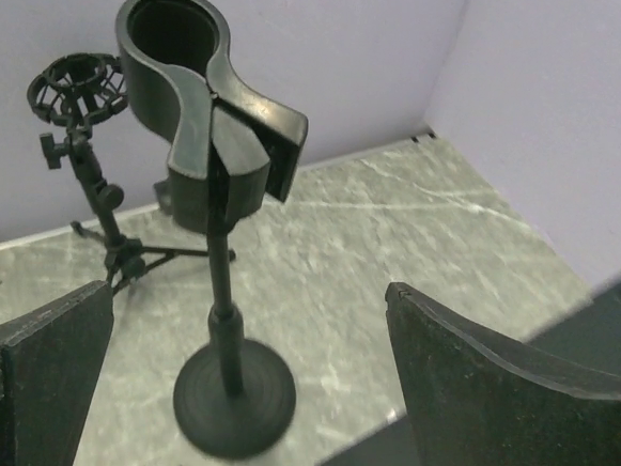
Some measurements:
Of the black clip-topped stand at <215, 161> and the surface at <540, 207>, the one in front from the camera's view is the black clip-topped stand at <215, 161>.
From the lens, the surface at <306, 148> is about 66.1 cm away.
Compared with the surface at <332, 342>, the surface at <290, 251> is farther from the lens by 7.0 cm.
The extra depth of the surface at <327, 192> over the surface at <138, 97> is 41.4 cm.
